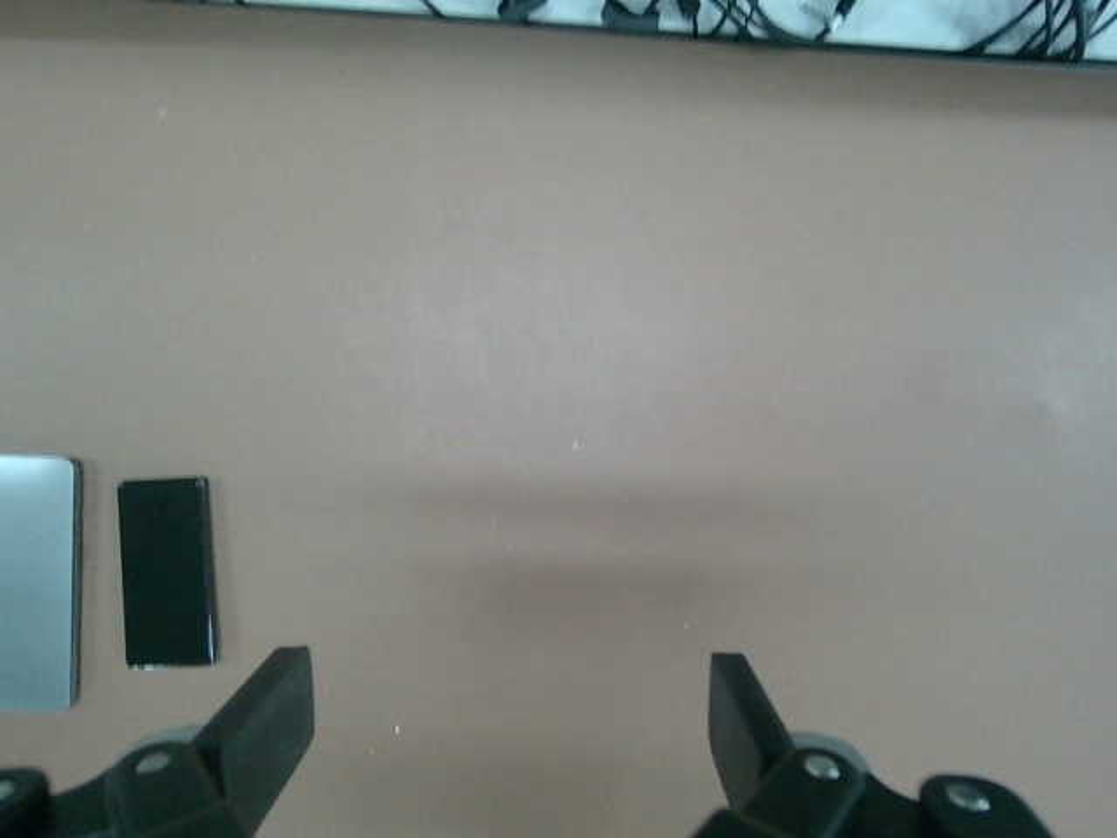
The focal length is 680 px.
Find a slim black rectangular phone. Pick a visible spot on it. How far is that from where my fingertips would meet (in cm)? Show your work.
Where the fingertips would meet: pixel (518, 667), depth ≈ 16.4 cm
Slim black rectangular phone: pixel (164, 514), depth ≈ 55.7 cm
Forward = object depth − fingertip depth = 55.7 − 16.4 = 39.3 cm
Right of the fingertips ≈ -32.0 cm
Down from the fingertips ≈ 1.7 cm
Distance = √(forward² + right² + down²) = √(39.3² + (-32.0)² + 1.7²) = 50.7 cm
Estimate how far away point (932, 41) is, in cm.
54.7
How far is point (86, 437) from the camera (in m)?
0.56
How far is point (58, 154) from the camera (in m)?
0.55
